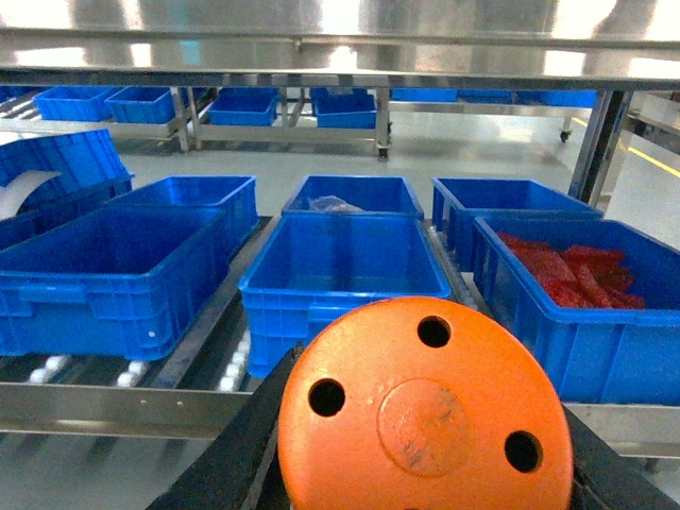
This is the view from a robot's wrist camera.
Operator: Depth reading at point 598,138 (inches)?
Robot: about 46.3 in
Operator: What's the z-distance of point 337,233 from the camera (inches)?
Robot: about 40.2 in
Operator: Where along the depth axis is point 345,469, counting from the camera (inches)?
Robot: about 2.5 in
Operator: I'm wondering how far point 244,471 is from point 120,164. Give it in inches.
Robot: about 61.7 in
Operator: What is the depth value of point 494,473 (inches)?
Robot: about 2.5 in
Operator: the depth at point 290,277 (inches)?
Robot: about 40.9 in
